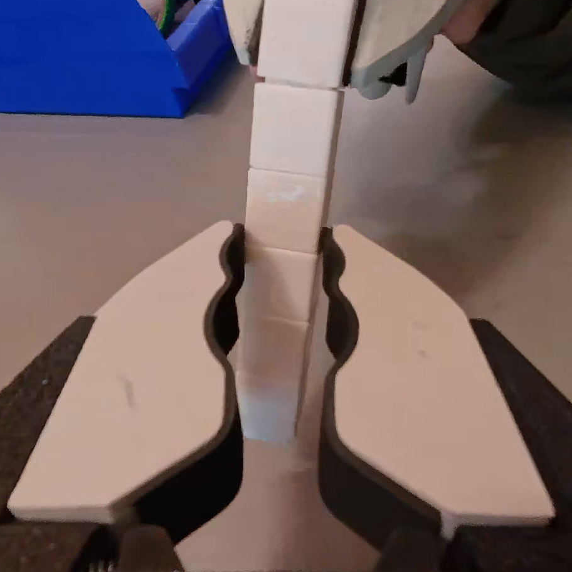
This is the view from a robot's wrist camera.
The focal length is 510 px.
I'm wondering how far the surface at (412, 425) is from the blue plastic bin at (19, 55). 37.5 centimetres
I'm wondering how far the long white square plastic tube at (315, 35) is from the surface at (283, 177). 3.2 centimetres
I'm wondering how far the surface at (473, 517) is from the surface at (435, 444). 1.1 centimetres
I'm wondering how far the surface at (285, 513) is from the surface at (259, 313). 8.5 centimetres
